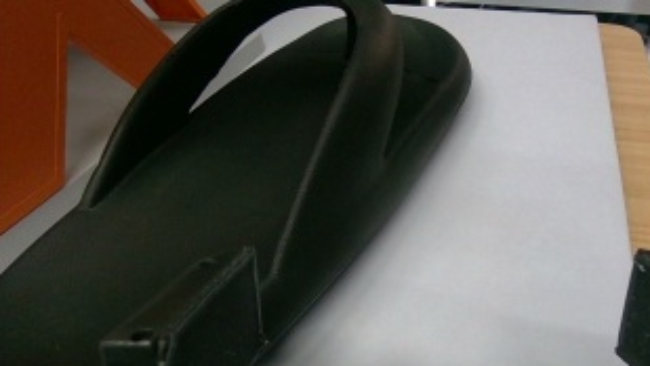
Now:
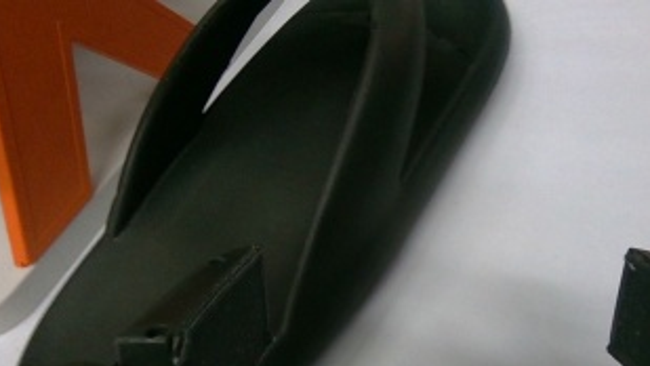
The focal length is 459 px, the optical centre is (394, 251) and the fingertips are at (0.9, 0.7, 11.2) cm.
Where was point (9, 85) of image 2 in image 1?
[1, 58]
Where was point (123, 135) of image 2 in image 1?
[99, 141]
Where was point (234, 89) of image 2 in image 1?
[217, 100]
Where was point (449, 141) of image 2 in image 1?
[424, 141]
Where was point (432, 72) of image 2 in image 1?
[404, 91]
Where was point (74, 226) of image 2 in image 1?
[41, 209]
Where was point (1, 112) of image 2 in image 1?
out of view
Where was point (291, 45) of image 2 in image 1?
[271, 72]
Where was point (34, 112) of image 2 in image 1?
[20, 90]
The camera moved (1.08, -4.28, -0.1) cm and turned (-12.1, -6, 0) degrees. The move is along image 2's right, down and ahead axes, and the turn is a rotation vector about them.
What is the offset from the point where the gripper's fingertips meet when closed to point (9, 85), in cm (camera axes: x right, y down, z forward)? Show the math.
Match in image 1: (1, 58)
Lens distortion: small
Without the rotation = (1, 58) rotated by (12.1, 6, 0) degrees = (39, -46)
Shift in y = -46 - 85 = -131 px
Pixels from centre = -46 - 251 = -297 px
Depth = (focal length × move down - pixels from centre × move ahead) / shift = (459 × (-4.28) - (-297) × (-0.1)) / (-131) = (-1964.52 - 29.7) / (-131) = -1994.22 / (-131) = 15.2 cm
Right of the camera ≈ -12.9 cm
Down from the camera ≈ -5.6 cm
From the fingertips = (right, down, depth) - fingertips = (-12.9, -5.6, 15.2) - (0.9, 0.7, 11.2) = (-13.8, -6.3, 4.0) cm
Between the fingers? no
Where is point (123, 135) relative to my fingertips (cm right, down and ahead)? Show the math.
Match in image 1: (99, 141)
Lens distortion: small
Without the rotation = (99, 141) rotated by (12.1, 6, 0) degrees = (144, 42)
Shift in y = 42 - 135 = -93 px
Pixels from centre = 42 - 251 = -209 px
Depth = (focal length × move down - pixels from centre × move ahead) / shift = (459 × (-4.28) - (-209) × (-0.1)) / (-93) = (-1964.52 - 20.9) / (-93) = -1985.42 / (-93) = 21.3 cm
Right of the camera ≈ -12.7 cm
Down from the camera ≈ -5.5 cm
From the fingertips = (right, down, depth) - fingertips = (-12.7, -5.5, 21.3) - (0.9, 0.7, 11.2) = (-13.6, -6.2, 10.1) cm
Between the fingers? no
